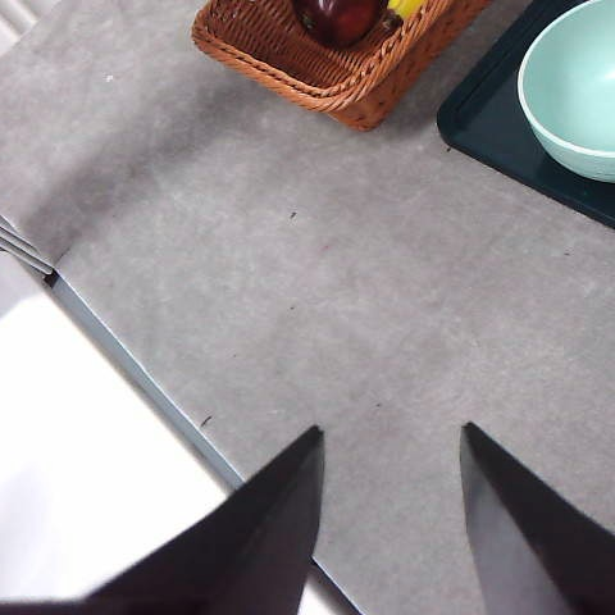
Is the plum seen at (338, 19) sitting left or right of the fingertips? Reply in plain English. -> The plum seen at (338, 19)? left.
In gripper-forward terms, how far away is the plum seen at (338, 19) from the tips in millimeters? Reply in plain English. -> About 385 mm.
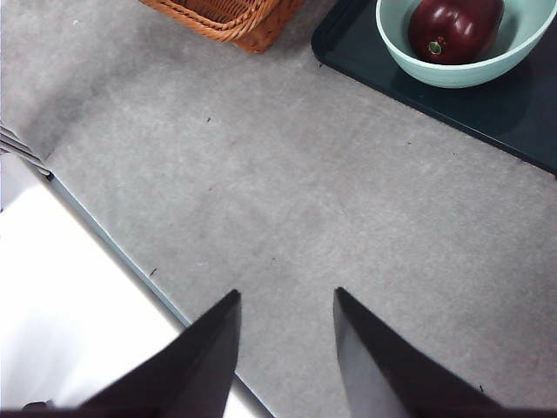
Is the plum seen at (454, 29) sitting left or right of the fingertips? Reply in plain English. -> The plum seen at (454, 29)? right.
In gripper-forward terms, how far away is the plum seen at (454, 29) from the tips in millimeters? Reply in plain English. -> About 201 mm.
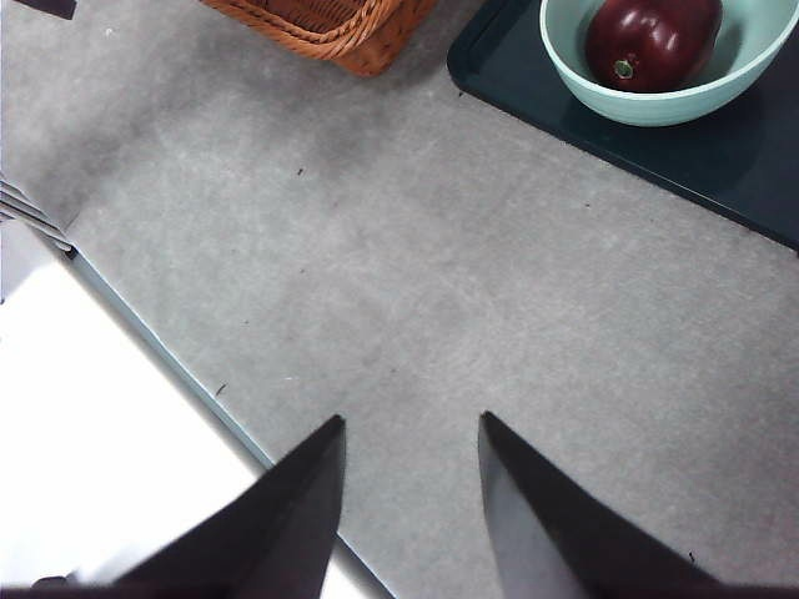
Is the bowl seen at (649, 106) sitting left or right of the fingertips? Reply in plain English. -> The bowl seen at (649, 106)? right.
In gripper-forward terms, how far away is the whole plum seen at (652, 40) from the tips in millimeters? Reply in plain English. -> About 201 mm.
